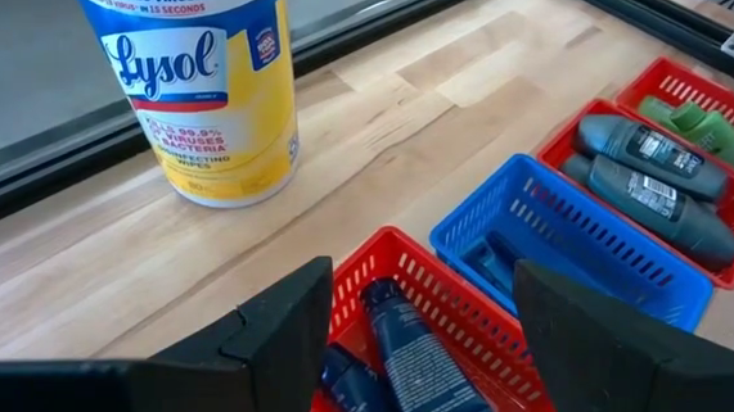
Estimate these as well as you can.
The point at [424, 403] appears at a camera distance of twenty-two centimetres.
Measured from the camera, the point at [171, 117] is twenty-five centimetres away.
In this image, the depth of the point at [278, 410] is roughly seven centimetres.
